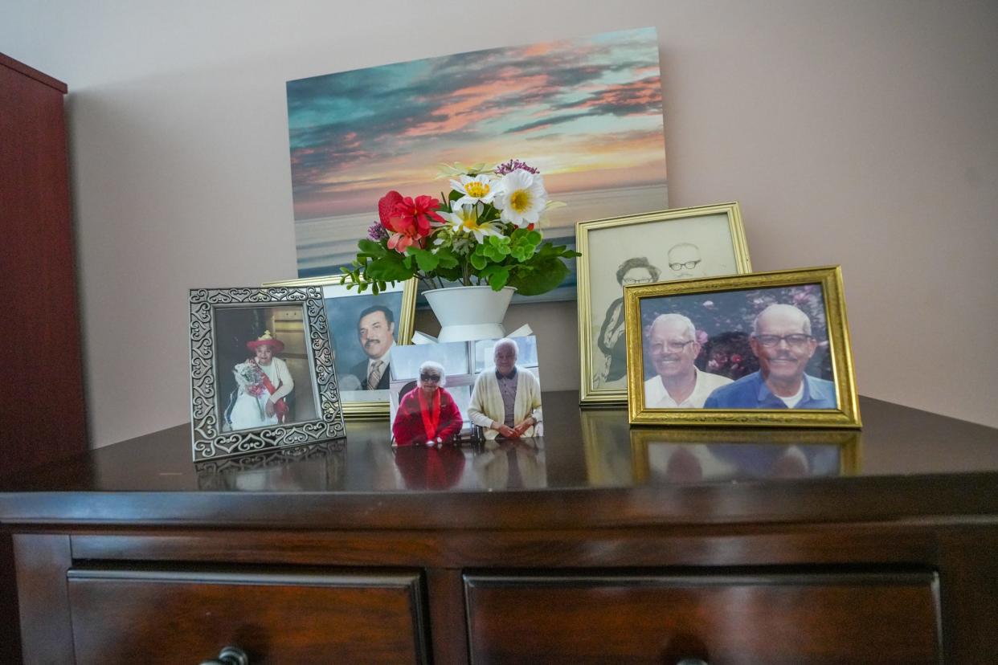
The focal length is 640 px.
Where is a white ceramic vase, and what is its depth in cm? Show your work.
Position in the image: (469, 311)
Edges: (433, 312), (505, 311)
Apparent span = sqrt((505 - 433)^2 + (312 - 311)^2) = 72 px
True span ≈ 7.6 cm
Distance from the camera = focal length * true span / apparent span = 640 * 7.6 / 72 = 67.6 cm
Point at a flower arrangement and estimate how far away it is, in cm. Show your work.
Position in the image: (464, 234)
Edges: (342, 269), (560, 203)
Apparent span = sqrt((560 - 342)^2 + (269 - 203)^2) = 228 px
True span ≈ 23.7 cm
Distance from the camera = focal length * true span / apparent span = 640 * 23.7 / 228 = 66.5 cm
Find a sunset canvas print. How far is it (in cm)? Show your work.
Position in the image: (479, 124)
Edges: (293, 162), (659, 106)
Apparent span = sqrt((659 - 293)^2 + (162 - 106)^2) = 370 px
True span ≈ 51.2 cm
Distance from the camera = focal length * true span / apparent span = 640 * 51.2 / 370 = 88.6 cm
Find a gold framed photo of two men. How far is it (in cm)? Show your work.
Position in the image: (742, 352)
Edges: (627, 352), (852, 352)
Apparent span = 852 - 627 = 225 px
True span ≈ 21.1 cm
Distance from the camera = focal length * true span / apparent span = 640 * 21.1 / 225 = 60.0 cm
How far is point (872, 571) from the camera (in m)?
0.446
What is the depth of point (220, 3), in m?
0.959
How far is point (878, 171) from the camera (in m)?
0.822
